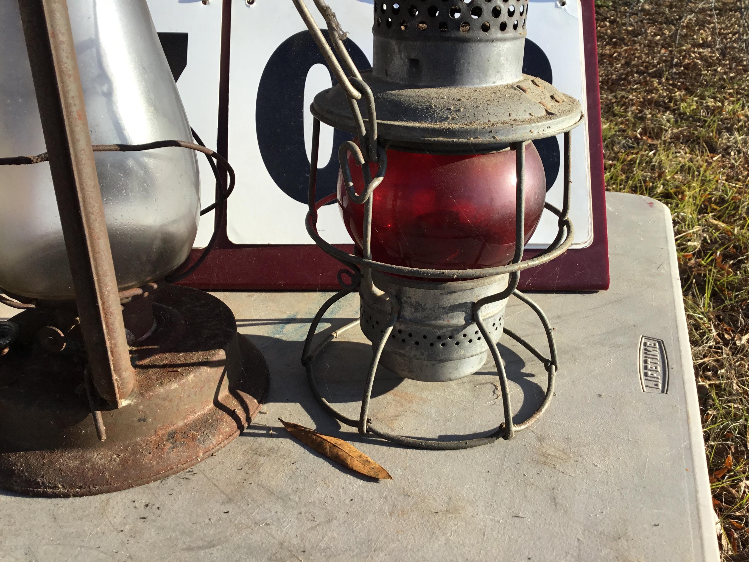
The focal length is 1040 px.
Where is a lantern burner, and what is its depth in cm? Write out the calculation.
Position in the image: (433, 324)
Endpoints: (361, 327), (503, 323)
Span in the image = sqrt((503 - 361)^2 + (327 - 323)^2) = 142 px
True span: about 7.2 cm
Distance = focal length * true span / span in the image = 1040 * 7.2 / 142 = 52.7 cm
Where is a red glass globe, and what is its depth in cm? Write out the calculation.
Position in the image: (445, 208)
Endpoints: (344, 219), (544, 198)
Span in the image = sqrt((544 - 344)^2 + (219 - 198)^2) = 201 px
True span: about 9.3 cm
Distance = focal length * true span / span in the image = 1040 * 9.3 / 201 = 48.1 cm
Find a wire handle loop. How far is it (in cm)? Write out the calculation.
Position in the image: (365, 171)
Endpoints: (351, 141), (368, 198)
Span in the image = sqrt((368 - 351)^2 + (198 - 141)^2) = 59 px
True span: about 2.7 cm
Distance = focal length * true span / span in the image = 1040 * 2.7 / 59 = 47.6 cm
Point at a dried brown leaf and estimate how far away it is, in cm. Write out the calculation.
Position in the image: (337, 450)
Endpoints: (278, 420), (391, 479)
Span in the image = sqrt((391 - 278)^2 + (479 - 420)^2) = 127 px
True span: about 6.2 cm
Distance = focal length * true span / span in the image = 1040 * 6.2 / 127 = 50.8 cm
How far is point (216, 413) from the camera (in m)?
0.521
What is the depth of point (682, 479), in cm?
49.6
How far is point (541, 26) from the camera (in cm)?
69.0
